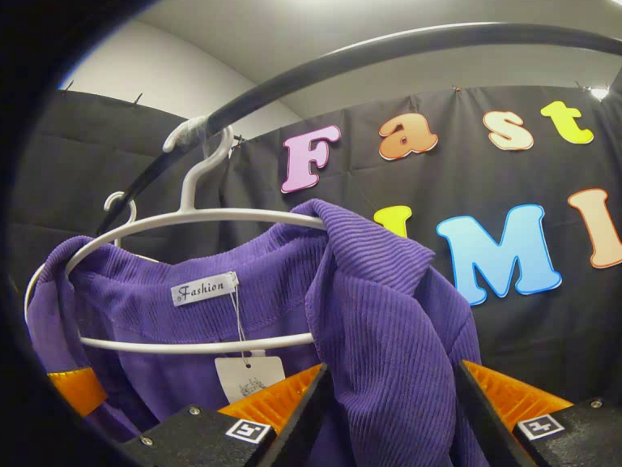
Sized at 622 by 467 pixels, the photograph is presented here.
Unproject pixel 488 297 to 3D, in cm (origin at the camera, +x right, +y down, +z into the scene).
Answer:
(49.9, 21.0, 59.4)

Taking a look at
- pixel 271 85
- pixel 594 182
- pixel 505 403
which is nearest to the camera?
pixel 505 403

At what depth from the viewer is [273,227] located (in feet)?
0.65

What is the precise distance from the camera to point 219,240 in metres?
1.09

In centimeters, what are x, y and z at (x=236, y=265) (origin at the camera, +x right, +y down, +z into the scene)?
(-5.5, 2.5, 18.4)

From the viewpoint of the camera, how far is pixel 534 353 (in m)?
0.47

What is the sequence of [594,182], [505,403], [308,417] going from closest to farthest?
[505,403] < [308,417] < [594,182]

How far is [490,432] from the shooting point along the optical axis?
0.05 metres

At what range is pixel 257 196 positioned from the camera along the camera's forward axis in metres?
1.15

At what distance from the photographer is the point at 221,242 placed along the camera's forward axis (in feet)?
3.58

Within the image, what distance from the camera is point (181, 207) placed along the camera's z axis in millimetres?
167

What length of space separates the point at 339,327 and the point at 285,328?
0.04 meters

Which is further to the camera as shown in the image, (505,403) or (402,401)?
(402,401)

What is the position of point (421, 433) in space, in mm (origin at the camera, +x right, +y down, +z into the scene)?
(53, 137, 101)

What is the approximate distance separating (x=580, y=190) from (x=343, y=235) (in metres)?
0.89

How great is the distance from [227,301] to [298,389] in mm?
83

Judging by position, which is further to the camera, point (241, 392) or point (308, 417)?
point (241, 392)

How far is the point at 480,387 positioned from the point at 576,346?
0.79 metres

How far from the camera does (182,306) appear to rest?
6.52 inches

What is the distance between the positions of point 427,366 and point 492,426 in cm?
6.1

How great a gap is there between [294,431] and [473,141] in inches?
39.19

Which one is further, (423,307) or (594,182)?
(594,182)

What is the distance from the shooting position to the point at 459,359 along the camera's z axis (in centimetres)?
13.7
